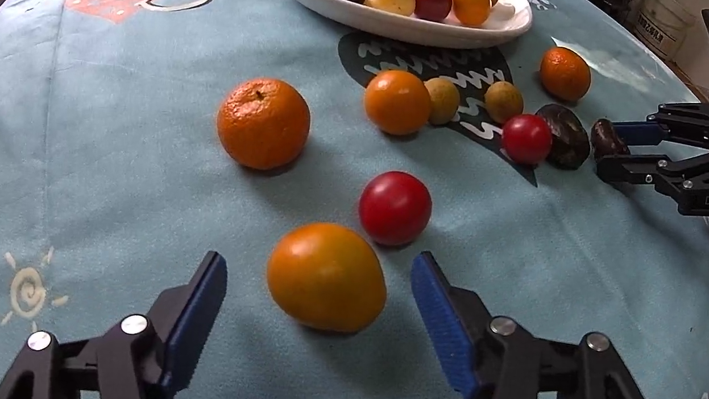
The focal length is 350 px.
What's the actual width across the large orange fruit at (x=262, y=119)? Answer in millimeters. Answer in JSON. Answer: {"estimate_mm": 43}
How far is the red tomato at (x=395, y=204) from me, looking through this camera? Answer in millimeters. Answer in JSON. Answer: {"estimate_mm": 132}
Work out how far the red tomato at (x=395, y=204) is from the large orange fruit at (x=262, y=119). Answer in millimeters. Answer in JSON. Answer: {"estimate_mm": 66}
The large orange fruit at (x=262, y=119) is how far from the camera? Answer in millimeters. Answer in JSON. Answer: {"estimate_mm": 149}
